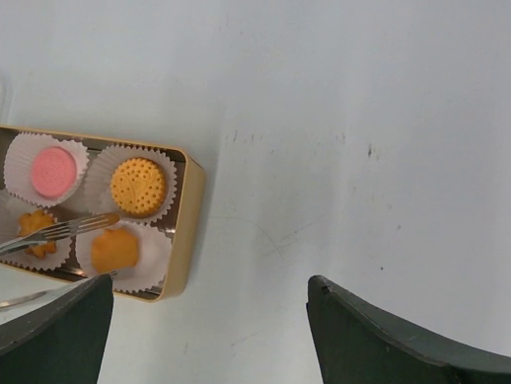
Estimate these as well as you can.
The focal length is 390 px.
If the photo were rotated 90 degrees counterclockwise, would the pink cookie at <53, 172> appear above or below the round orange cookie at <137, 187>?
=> Below.
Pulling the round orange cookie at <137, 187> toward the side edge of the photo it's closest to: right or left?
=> Left.
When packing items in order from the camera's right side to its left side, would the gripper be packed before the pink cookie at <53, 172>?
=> Yes.
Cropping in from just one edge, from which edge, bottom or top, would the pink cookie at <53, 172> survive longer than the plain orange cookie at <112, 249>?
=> Bottom.
